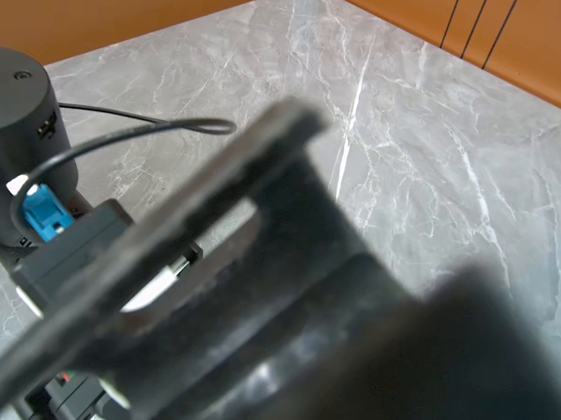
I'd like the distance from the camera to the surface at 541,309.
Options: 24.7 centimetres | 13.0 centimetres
24.7 centimetres

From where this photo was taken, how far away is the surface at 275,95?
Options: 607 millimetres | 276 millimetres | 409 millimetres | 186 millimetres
409 millimetres

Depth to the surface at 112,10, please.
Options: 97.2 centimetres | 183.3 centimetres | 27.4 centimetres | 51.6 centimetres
51.6 centimetres

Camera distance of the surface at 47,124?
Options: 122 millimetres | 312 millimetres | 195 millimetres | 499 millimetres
122 millimetres

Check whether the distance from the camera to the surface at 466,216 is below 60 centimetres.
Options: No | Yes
Yes

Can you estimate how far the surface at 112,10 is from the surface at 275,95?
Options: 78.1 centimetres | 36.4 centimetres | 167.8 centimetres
36.4 centimetres

